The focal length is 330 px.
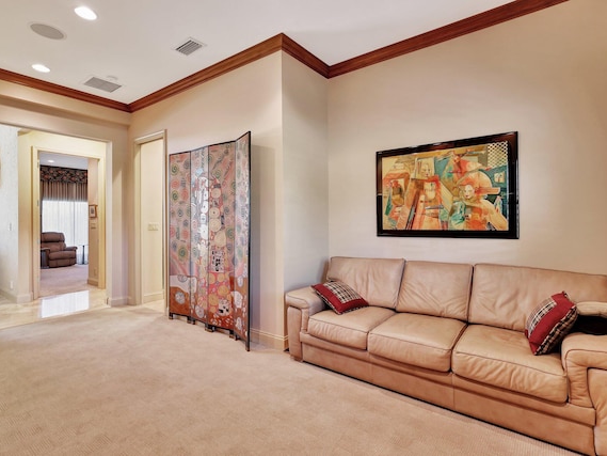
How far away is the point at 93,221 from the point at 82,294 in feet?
5.55

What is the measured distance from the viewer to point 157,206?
5258mm

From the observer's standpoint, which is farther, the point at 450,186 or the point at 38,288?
the point at 38,288

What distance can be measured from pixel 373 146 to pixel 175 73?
2540 millimetres

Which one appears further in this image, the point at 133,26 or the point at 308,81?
the point at 308,81

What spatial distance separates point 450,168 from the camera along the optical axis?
3004 mm

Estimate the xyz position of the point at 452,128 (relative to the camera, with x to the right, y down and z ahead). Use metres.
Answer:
(1.38, -0.91, 3.02)

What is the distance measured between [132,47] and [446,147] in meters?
3.27

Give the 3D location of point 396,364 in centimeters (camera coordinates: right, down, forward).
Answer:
(66, 97, 233)

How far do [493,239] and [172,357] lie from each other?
121 inches

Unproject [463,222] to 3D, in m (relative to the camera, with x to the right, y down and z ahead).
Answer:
(1.44, -0.05, 2.95)

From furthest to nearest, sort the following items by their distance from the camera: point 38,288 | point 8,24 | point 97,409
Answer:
point 38,288, point 8,24, point 97,409

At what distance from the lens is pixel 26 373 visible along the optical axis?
274cm

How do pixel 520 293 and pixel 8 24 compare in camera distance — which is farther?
pixel 8 24

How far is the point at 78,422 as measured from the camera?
2.08m

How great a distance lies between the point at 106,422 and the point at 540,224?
3.43 m

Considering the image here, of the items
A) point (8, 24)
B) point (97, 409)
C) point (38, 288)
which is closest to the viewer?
point (97, 409)

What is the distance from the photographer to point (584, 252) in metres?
2.48

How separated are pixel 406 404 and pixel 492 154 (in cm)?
213

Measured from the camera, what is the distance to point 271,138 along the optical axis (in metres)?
3.33

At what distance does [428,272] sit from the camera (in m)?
2.90

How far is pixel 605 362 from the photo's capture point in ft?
5.41

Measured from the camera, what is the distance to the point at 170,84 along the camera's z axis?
429 centimetres
